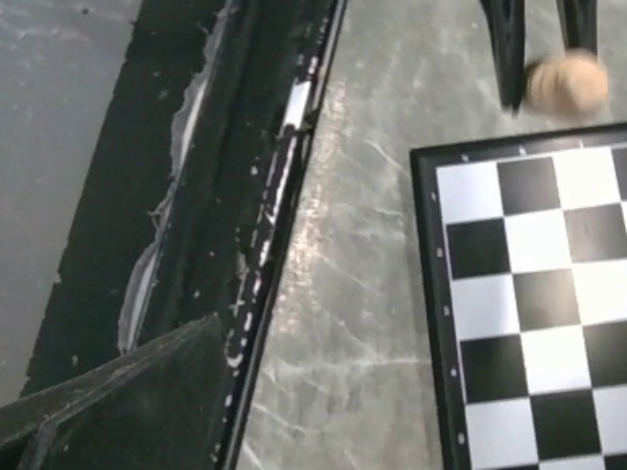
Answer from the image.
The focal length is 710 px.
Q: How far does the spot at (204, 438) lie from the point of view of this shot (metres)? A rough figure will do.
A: 0.14 m from the camera.
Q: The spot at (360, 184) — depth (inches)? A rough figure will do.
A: Approximately 16 in.
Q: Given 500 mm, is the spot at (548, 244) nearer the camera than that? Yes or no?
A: yes
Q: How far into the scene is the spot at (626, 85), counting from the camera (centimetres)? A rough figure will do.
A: The spot at (626, 85) sits about 39 cm away.
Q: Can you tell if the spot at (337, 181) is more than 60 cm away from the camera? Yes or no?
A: no
